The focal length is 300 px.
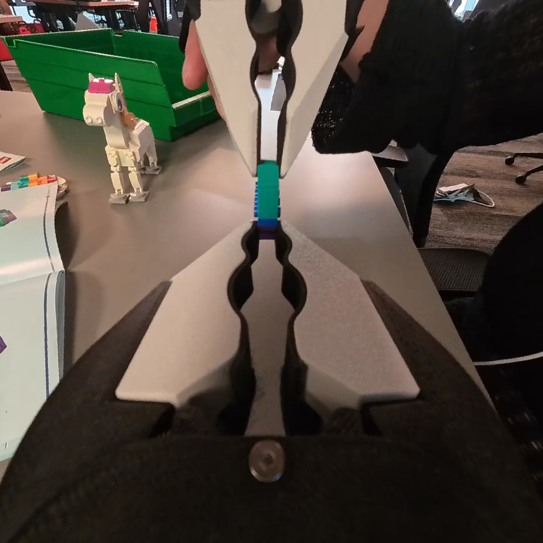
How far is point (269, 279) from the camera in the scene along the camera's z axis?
244 millimetres

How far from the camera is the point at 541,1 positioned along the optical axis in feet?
0.724

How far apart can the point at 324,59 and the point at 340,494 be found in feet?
0.468

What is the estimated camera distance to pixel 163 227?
0.935 feet

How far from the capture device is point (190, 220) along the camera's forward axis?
29.5 cm

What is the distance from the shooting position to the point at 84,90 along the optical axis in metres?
0.422

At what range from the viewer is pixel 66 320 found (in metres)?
0.205

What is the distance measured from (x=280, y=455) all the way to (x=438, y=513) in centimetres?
2.4

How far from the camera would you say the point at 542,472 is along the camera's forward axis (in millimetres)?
175

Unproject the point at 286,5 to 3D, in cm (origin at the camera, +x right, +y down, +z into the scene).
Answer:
(0.7, -12.0, 12.9)

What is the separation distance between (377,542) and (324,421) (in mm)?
34

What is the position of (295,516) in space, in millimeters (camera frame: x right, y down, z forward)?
(4, 35, 46)

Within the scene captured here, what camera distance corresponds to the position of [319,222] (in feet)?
1.003

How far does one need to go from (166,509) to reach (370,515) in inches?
1.18

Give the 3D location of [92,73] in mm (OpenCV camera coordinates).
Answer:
(-242, -271, 394)

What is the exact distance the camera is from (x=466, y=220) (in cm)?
178.4
